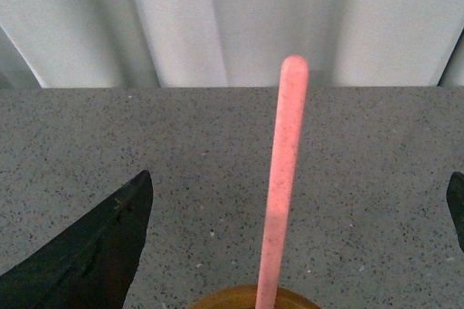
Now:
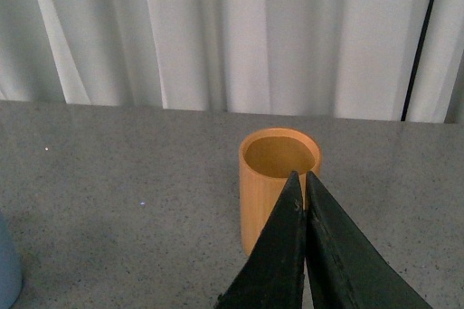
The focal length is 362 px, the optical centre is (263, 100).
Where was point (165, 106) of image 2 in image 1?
[42, 84]
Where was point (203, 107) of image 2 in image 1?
[108, 83]
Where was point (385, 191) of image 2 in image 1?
[448, 264]
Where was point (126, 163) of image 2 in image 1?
out of view
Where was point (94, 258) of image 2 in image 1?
out of view
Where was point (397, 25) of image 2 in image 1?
out of view
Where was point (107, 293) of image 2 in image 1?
out of view
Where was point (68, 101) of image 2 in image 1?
out of view
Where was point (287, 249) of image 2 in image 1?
on the gripper
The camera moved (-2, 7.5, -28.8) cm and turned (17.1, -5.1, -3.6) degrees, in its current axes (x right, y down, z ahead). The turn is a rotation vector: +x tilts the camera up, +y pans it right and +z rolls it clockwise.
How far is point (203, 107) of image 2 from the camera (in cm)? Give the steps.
Match in image 1: (108, 83)
Lens distortion: small
Without the rotation = (108, 83) rotated by (-17.1, 5.1, 3.6) degrees = (139, 183)
Parallax in y = 183 − 107 = 76 px
Pixels from centre = 183 − 100 = 83 px
Depth = (focal length × move down − pixels from centre × move ahead) ÷ parallax = (362 × 7.5 − 83 × (-28.8)) ÷ 76 = (2715 − (-2390.4)) ÷ 76 = 5105.4 ÷ 76 = 67.2 cm
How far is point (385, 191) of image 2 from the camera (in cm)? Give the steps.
Match in image 1: (448, 264)
Lens distortion: small
Without the rotation = (448, 264) rotated by (-17.1, 5.1, 3.6) degrees = (522, 454)
Parallax in y = 454 − 191 = 263 px
Pixels from centre = 454 − 100 = 354 px
Depth = (focal length × move down − pixels from centre × move ahead) ÷ parallax = (362 × 7.5 − 354 × (-28.8)) ÷ 263 = (2715 − (-10195.2)) ÷ 263 = 12910.2 ÷ 263 = 49.1 cm
